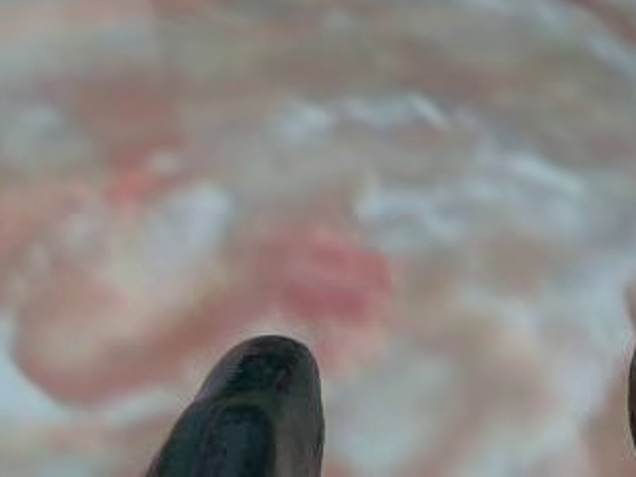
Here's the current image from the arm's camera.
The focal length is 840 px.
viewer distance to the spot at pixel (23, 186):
292 millimetres
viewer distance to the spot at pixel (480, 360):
215 millimetres
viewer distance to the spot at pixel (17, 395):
212 millimetres
